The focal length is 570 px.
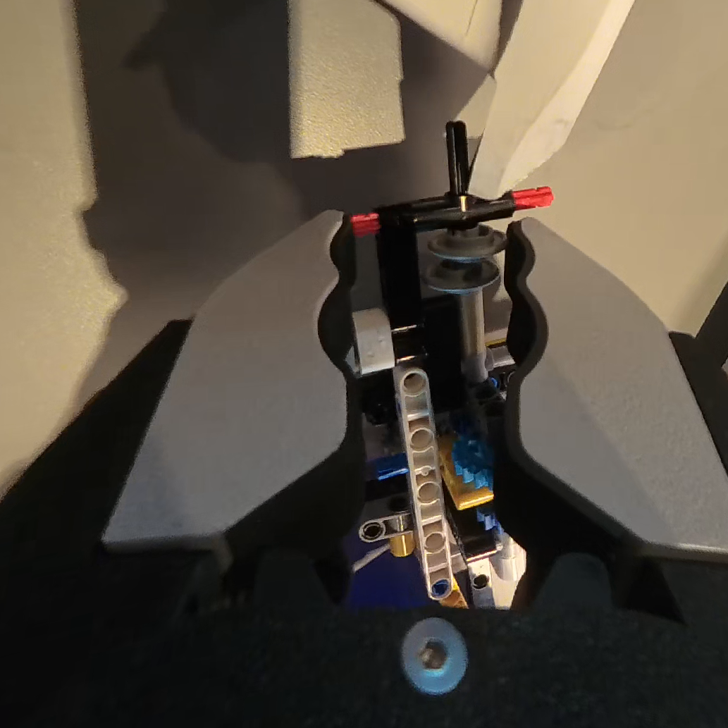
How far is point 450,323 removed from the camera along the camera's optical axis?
0.135 meters

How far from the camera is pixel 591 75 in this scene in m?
0.084

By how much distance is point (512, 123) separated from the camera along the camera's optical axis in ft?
0.310

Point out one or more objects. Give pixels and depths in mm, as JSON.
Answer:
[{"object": "lego model", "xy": [432, 404], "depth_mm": 137}, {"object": "thin black rod", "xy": [455, 163], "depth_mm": 120}]

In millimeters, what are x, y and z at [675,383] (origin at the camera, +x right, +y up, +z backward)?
(47, -2, -81)

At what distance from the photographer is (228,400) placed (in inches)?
3.32

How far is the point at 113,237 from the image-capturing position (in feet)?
0.490

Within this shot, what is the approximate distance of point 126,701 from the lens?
5.5 cm

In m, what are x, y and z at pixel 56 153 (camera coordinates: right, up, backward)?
(-0.072, 0.052, -0.138)

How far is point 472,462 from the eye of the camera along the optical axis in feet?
0.465

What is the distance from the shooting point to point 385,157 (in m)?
0.153

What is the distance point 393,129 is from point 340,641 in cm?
13.0
